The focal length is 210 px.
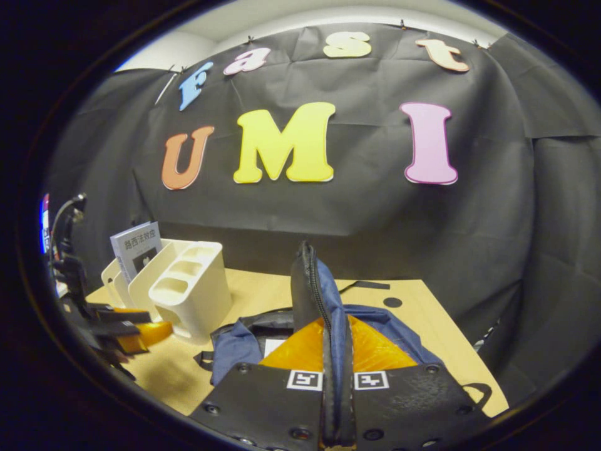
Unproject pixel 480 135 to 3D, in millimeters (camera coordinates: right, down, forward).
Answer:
(542, -355, 403)

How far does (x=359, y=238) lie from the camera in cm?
59.4

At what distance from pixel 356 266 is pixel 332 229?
0.527 feet

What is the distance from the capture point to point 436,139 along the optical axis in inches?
17.75

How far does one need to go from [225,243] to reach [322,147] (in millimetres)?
501

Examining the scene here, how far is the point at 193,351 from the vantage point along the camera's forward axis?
1.032ft

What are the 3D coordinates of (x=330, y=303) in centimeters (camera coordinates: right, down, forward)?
(2.0, 6.2, 13.4)

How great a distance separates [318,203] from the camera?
0.612 metres

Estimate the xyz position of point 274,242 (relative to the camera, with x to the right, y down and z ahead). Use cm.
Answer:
(-8.6, 5.9, 67.2)

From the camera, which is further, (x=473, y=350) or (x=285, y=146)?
(x=285, y=146)

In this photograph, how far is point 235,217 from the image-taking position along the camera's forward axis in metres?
0.703

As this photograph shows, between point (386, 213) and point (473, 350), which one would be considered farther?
point (386, 213)

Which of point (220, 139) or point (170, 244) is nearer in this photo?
point (170, 244)

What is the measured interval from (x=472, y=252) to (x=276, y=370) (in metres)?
0.697

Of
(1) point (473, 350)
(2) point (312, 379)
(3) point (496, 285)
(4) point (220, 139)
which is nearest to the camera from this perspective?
(2) point (312, 379)

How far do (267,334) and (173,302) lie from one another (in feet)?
0.655

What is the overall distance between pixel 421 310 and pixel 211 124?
1.057 m

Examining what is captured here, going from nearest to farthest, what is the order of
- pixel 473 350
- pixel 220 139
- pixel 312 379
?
pixel 312 379, pixel 473 350, pixel 220 139

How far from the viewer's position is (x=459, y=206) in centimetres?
47.9

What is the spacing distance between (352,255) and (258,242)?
0.316 m

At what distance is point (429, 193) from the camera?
1.637ft

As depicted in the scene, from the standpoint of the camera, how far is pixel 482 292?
1.532ft

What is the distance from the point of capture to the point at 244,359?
0.279 meters
